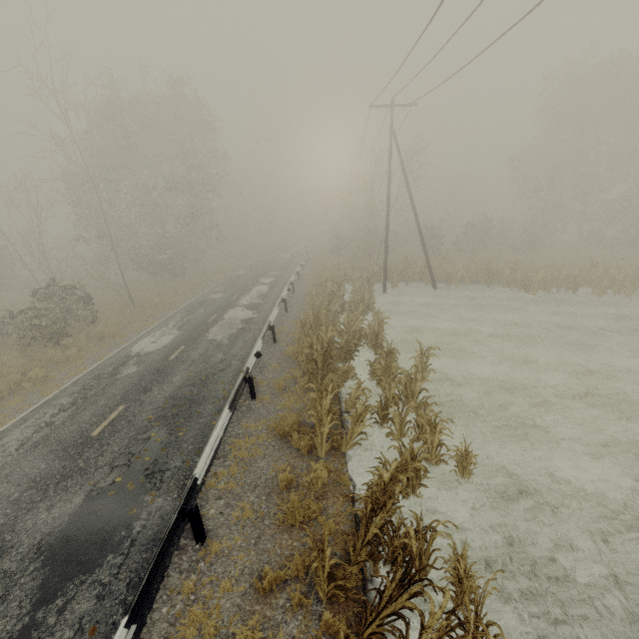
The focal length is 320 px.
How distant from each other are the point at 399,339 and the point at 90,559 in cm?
1371

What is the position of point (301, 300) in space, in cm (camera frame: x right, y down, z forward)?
(-134, -142, 2323)

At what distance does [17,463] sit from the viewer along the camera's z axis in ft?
27.9

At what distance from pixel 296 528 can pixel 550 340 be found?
14180 mm

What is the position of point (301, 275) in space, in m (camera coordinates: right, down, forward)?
(-1.88, -4.53, 32.56)

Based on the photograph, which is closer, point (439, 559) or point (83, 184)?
point (439, 559)

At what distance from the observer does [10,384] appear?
42.3 feet

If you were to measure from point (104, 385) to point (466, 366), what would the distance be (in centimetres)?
1445

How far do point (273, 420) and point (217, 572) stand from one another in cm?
422

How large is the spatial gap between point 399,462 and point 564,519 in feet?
12.6

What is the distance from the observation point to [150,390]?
11641 mm

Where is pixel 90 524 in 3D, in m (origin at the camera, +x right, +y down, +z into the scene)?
(-4.72, 4.22, 6.58)

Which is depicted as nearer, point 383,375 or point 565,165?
point 383,375

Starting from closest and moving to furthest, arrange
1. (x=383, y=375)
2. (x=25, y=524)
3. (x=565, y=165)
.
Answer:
(x=25, y=524)
(x=383, y=375)
(x=565, y=165)

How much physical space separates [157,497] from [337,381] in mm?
6044

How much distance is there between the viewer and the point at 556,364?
12.7m

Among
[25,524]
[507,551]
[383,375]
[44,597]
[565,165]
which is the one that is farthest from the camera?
[565,165]

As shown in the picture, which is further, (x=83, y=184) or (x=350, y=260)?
(x=350, y=260)

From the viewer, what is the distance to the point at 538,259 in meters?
29.0

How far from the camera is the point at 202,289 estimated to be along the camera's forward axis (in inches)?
1176

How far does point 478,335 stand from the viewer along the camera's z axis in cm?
1590

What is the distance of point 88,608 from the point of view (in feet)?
16.9

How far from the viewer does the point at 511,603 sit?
5.39m
